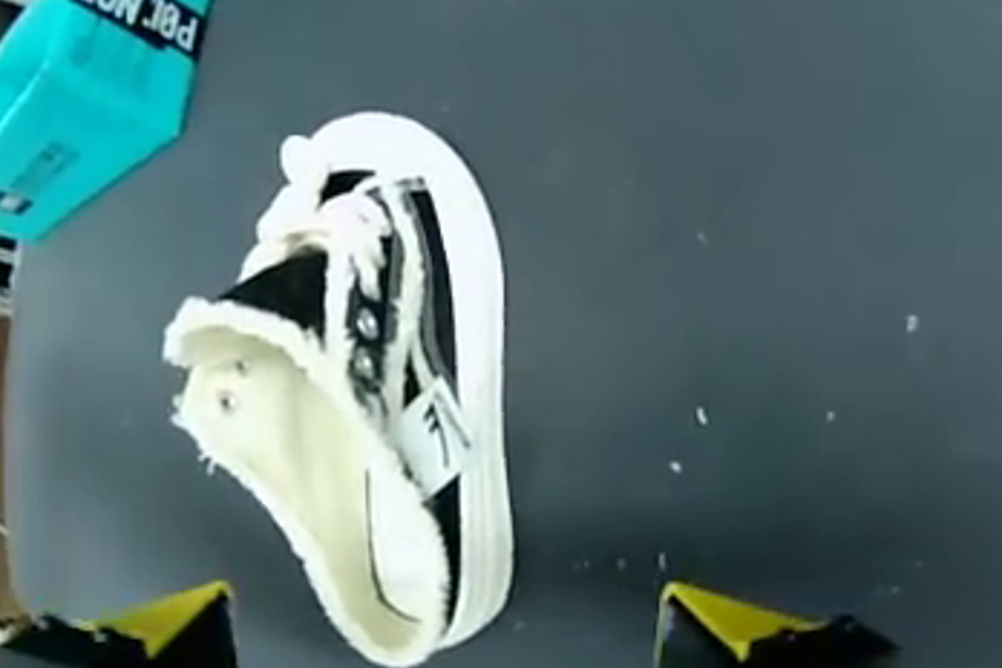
Grasp planning: width of the shoe?
13.8 cm
Which is nearer to the camera, would you say: the shoebox @ (84, 87) or the shoe?
the shoe
